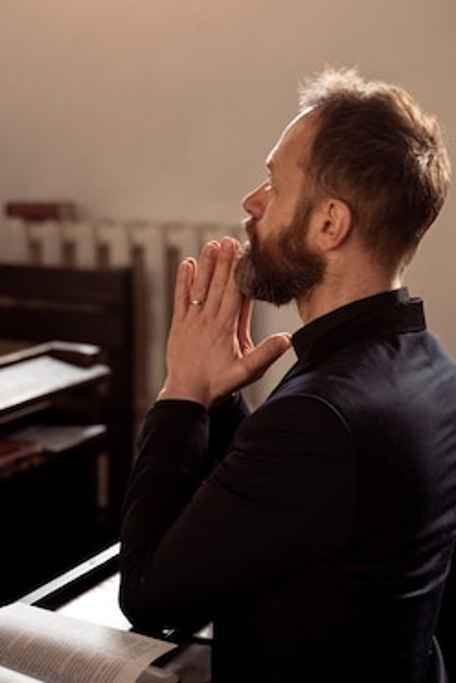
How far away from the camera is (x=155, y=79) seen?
4908 millimetres

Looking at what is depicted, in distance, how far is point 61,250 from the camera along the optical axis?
5004 mm

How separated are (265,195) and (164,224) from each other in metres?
3.15

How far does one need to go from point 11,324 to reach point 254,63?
1166 mm

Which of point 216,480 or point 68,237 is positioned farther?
point 68,237

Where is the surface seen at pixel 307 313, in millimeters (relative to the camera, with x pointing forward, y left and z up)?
(1781, -95, 34)

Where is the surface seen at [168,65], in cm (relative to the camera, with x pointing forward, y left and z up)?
(488, 19, 89)

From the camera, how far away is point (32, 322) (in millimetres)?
4935

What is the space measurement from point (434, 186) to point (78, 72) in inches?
135

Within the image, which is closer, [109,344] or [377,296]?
[377,296]

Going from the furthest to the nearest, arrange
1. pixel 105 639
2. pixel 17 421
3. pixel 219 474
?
1. pixel 17 421
2. pixel 105 639
3. pixel 219 474

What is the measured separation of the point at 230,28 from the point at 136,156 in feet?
1.75

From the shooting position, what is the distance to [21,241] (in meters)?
5.05

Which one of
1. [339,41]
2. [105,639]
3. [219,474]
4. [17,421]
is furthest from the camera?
[339,41]

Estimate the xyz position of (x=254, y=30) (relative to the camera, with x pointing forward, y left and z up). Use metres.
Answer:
(4.75, -0.08, 0.98)

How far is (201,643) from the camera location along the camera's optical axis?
7.13 feet

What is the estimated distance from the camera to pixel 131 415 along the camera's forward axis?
16.0 ft

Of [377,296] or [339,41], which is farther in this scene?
[339,41]

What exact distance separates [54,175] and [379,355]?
356cm

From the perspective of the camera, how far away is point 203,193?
4.91 metres

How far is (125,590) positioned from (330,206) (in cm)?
49

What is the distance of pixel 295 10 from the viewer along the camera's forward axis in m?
4.69

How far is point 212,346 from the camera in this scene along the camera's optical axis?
1.83 meters
